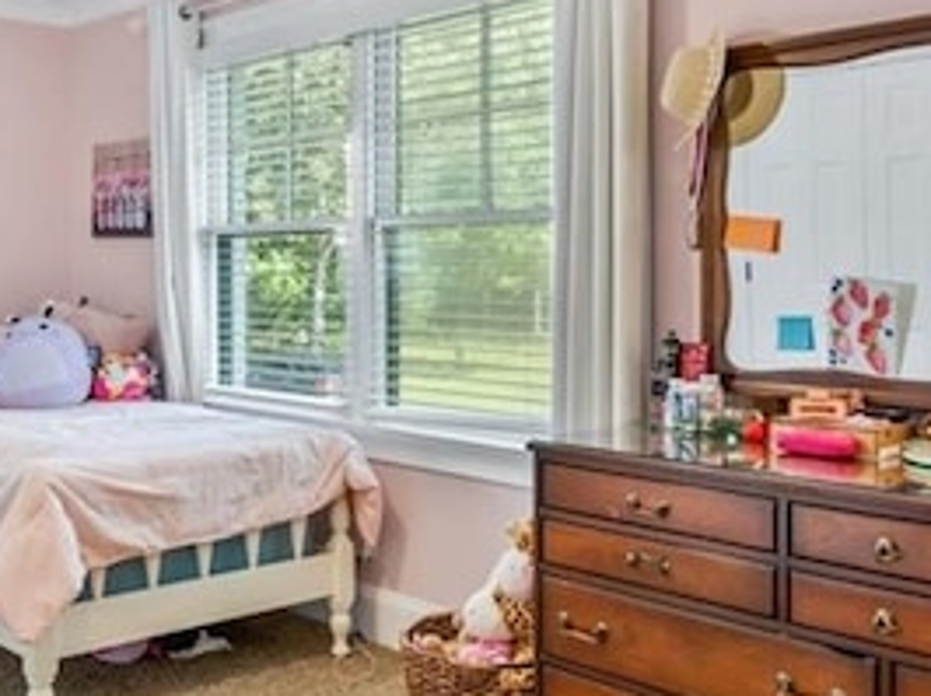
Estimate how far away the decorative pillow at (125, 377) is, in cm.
468.0
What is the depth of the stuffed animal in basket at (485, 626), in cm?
293.0
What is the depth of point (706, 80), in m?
2.94
